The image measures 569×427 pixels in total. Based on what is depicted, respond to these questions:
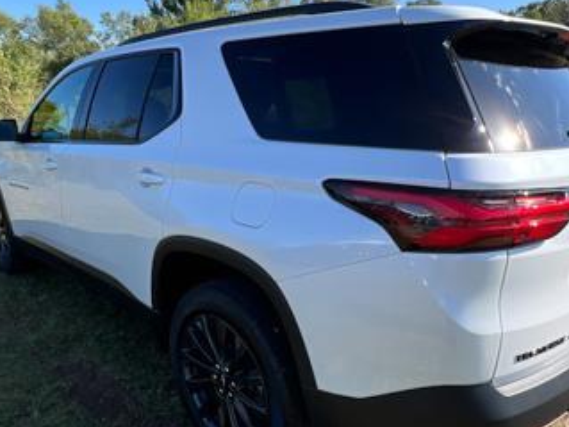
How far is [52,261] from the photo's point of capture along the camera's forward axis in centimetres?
364

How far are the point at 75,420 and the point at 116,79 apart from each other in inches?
77.2

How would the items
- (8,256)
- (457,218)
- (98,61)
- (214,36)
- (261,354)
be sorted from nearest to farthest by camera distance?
(457,218), (261,354), (214,36), (98,61), (8,256)

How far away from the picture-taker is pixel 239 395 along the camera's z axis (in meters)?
2.08

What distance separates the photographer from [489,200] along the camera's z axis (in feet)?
4.40

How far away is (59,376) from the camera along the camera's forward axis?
114 inches

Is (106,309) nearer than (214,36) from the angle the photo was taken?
No

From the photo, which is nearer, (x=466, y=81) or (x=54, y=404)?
(x=466, y=81)

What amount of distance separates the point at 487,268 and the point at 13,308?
12.2 feet

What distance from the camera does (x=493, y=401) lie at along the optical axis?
1414 mm

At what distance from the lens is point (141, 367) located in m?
2.95

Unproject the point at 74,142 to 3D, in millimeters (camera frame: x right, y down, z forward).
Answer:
(-1384, -463, 3162)

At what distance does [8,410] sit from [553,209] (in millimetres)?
2782

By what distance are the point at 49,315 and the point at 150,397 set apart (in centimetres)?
147

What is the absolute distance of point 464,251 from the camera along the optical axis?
53.2 inches

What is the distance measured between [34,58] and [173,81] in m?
40.6

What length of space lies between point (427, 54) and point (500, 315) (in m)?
0.84

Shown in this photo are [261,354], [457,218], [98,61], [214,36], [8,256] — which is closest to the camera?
[457,218]

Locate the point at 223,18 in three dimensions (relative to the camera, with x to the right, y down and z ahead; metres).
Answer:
(-0.29, -0.94, 2.36)

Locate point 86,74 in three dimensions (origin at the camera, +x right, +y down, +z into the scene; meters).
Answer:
(-1.36, -0.95, 3.31)

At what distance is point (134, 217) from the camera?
2.52m

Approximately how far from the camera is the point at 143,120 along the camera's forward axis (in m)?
2.57

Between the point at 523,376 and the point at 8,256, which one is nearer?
the point at 523,376
